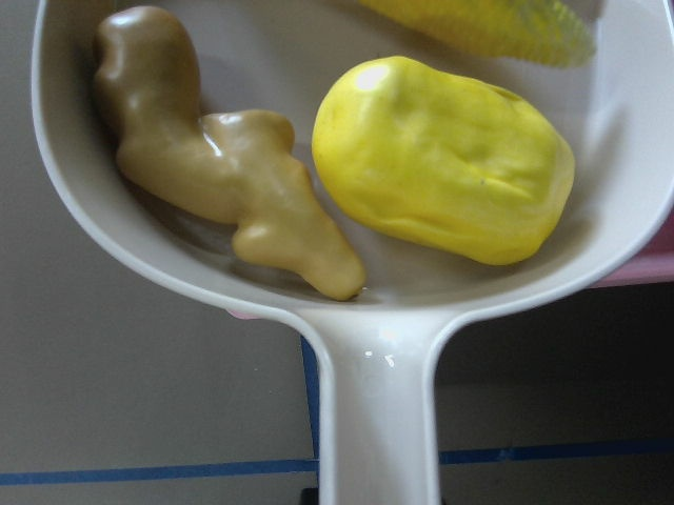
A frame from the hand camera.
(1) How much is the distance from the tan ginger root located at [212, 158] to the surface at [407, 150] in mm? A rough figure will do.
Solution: Approx. 66 mm
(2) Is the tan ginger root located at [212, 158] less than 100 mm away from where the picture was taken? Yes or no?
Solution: No
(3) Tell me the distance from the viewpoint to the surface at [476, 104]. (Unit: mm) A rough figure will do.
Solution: Approx. 160 mm
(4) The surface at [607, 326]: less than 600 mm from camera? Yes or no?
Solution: Yes
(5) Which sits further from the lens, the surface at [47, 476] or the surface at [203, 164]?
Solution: The surface at [47, 476]
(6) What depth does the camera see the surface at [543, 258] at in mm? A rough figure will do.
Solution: Approx. 179 mm
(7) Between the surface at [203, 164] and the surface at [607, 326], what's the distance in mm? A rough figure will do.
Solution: Approx. 302 mm
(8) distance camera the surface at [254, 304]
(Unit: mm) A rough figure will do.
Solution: Approx. 139 mm
